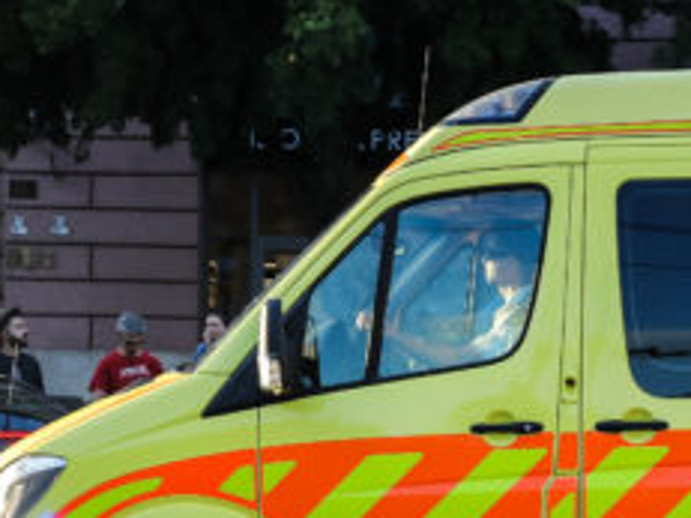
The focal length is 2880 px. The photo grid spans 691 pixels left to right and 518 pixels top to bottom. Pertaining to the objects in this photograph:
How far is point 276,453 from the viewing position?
9849 millimetres

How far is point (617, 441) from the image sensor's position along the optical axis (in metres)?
9.57

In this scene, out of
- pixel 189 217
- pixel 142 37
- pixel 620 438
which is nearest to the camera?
pixel 620 438

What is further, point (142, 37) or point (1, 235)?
point (1, 235)

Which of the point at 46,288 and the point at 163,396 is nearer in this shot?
the point at 163,396

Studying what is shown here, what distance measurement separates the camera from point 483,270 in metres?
9.77

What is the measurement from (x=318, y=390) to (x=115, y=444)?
75 centimetres

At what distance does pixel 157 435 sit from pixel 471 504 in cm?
114

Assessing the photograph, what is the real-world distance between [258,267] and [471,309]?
19.4 metres

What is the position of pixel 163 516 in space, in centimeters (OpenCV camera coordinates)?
(-63, 89, 989)

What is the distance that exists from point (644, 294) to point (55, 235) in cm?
1956

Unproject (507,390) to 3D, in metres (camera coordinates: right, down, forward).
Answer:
(0.54, 0.44, 9.64)

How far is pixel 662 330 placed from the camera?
961cm

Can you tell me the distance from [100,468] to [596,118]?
2.10 meters

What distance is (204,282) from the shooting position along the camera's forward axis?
2900 cm

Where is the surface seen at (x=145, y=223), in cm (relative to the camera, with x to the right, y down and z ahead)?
(-200, -36, 2881)

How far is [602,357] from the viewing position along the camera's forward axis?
9.61m

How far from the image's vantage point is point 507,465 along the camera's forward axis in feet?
31.6

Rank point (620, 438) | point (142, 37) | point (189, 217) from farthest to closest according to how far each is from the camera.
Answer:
1. point (189, 217)
2. point (142, 37)
3. point (620, 438)

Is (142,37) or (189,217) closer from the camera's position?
(142,37)

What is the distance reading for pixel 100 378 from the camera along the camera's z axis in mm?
18457

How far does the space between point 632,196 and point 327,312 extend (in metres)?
1.12

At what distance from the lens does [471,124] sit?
9933 mm
